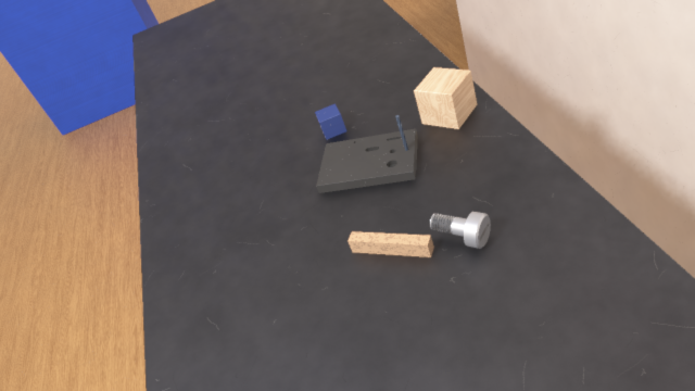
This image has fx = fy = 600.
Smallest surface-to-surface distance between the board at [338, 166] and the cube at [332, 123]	1.1 inches
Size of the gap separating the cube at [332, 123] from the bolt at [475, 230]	10.3 inches
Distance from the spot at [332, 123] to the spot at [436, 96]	6.4 inches
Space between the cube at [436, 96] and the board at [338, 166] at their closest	1.0 inches
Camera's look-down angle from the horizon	39 degrees
